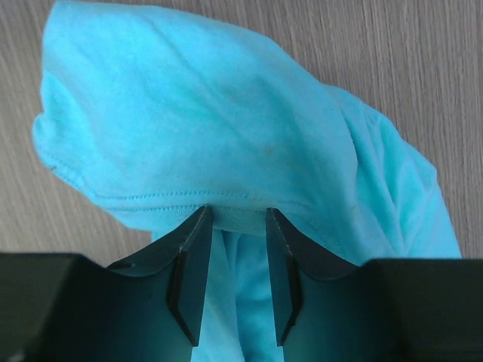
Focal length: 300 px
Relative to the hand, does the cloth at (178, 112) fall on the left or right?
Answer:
left
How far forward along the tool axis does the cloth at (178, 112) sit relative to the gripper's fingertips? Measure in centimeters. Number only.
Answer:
2.7
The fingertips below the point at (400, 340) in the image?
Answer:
no
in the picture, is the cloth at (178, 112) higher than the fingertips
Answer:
yes
